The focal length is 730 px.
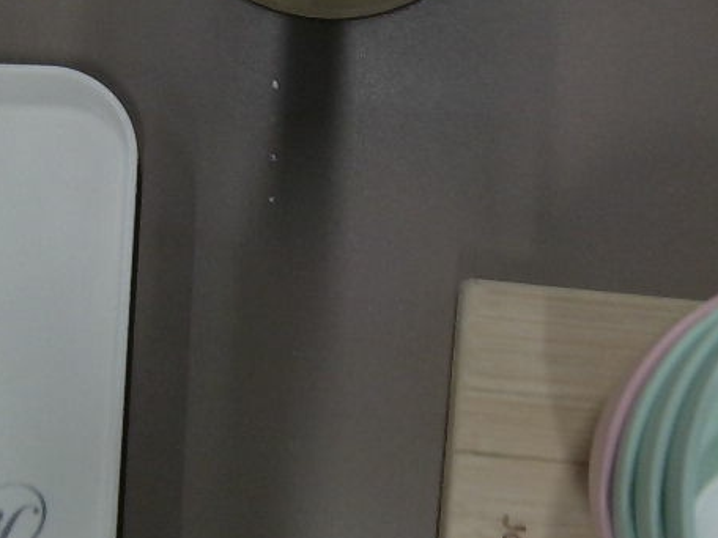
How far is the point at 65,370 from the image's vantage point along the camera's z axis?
10.88 inches

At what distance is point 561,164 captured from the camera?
0.967ft

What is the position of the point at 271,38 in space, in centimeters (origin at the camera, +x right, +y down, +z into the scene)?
(-3.6, -9.4, 29.7)

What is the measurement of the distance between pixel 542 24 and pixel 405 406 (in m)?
0.166

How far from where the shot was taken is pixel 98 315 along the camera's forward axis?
0.280 meters

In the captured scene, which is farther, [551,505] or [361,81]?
[361,81]

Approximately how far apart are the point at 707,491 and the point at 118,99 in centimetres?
25.0

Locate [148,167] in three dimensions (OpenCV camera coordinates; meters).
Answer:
(-0.084, -0.040, 0.289)

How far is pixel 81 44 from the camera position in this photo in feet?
0.965

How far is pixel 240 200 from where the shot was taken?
0.288 metres

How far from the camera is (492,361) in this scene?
26.8 cm

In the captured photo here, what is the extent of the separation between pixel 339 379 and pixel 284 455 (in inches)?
1.40

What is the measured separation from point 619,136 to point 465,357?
0.113 m

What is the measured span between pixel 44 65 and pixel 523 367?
0.731 feet

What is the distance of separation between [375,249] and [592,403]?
0.326 ft

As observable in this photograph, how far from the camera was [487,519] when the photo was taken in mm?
262

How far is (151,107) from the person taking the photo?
292mm

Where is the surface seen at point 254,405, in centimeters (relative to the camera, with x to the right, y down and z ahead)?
(-4.0, 5.2, 27.8)

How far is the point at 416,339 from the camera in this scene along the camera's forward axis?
0.283 metres

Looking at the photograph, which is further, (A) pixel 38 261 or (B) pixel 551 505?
(A) pixel 38 261
